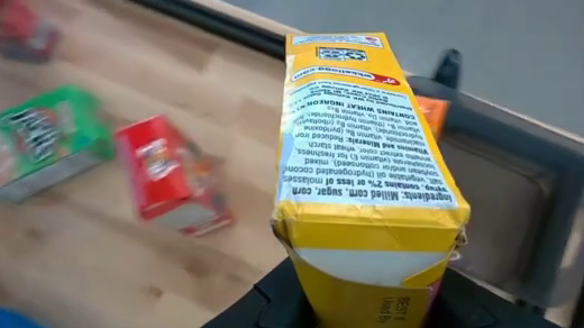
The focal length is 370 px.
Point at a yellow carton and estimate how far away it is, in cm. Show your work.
Pixel: (370, 217)
Endpoints: (272, 216), (468, 216)
Apparent size = 468 − 272 = 196 px
Actual size ≈ 3.4 cm
Distance = focal length × actual size / apparent size = 370 × 3.4 / 196 = 6.4 cm
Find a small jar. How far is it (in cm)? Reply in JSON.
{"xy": [6, 24], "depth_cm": 35.5}
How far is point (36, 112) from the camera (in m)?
0.361
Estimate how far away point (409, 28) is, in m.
1.175
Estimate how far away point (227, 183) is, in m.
0.387
